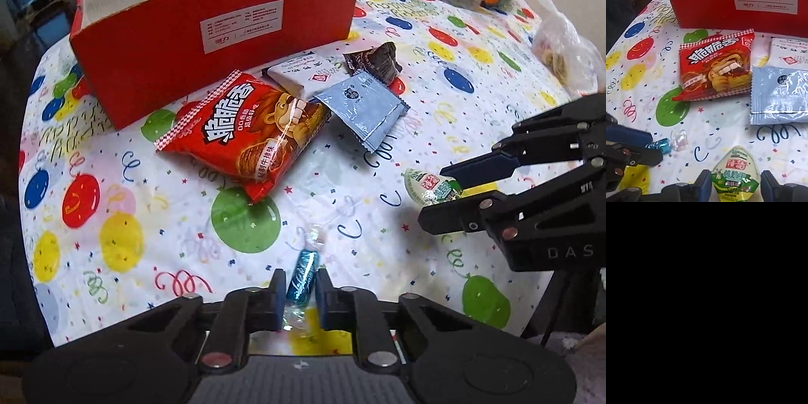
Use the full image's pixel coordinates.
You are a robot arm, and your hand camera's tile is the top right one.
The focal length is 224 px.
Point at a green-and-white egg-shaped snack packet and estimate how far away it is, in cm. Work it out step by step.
Pixel: (736, 183)
Endpoints: (717, 192), (754, 162)
Size in the image = √((754 - 717)² + (192 - 162)²) = 48 px
Real size ≈ 3.3 cm
Distance from the camera = focal length · real size / size in the image = 224 · 3.3 / 48 = 15.4 cm
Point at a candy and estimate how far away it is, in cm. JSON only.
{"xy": [660, 144], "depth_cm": 21.3}
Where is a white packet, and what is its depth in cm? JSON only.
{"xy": [792, 53], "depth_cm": 24.5}
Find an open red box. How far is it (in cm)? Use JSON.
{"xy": [771, 3], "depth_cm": 24.5}
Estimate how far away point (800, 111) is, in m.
0.198
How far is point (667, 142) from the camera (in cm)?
21.6
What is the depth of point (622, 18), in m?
0.505
